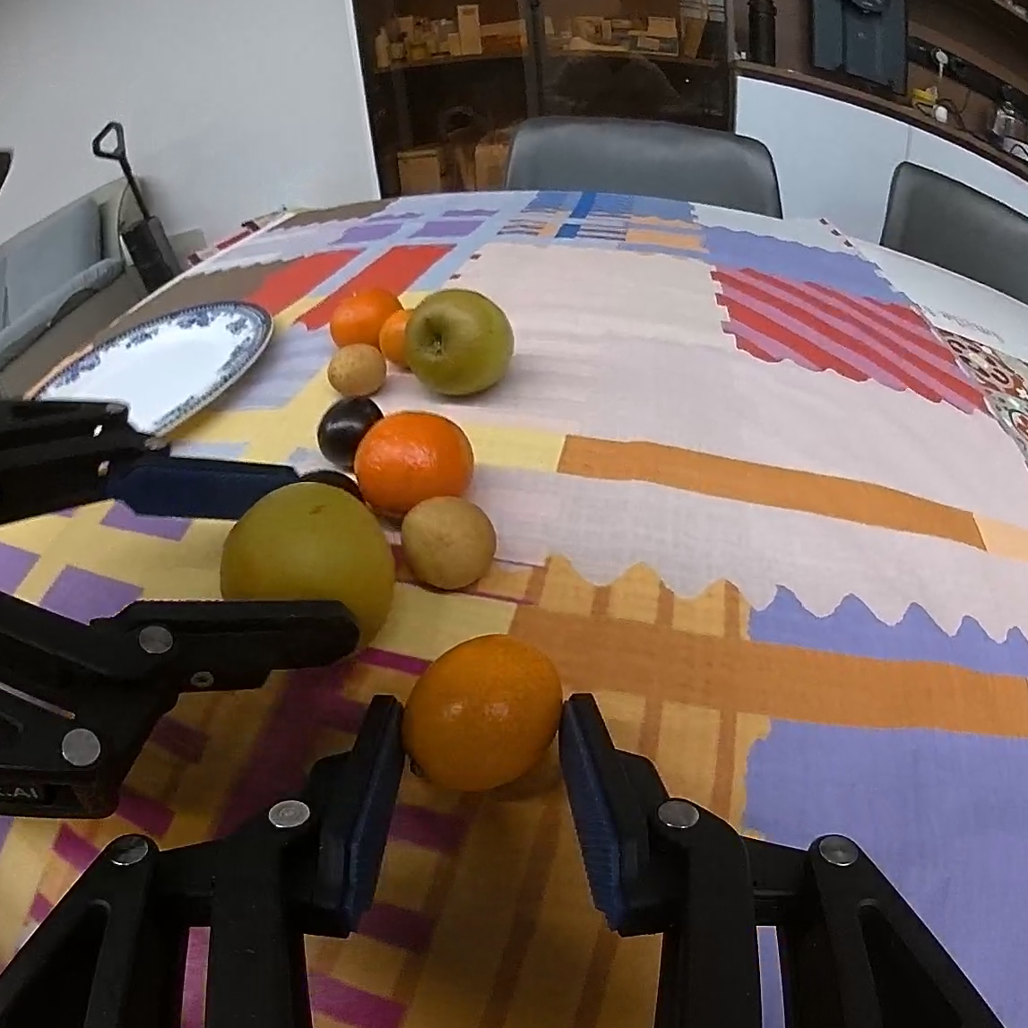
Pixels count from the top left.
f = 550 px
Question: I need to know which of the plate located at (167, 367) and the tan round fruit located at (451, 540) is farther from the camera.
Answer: plate

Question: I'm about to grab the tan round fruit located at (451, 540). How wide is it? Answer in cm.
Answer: 2.8

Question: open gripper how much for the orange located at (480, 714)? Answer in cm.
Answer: 3.1

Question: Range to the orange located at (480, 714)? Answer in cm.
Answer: 10.7

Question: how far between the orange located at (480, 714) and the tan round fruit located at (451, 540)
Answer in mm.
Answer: 64

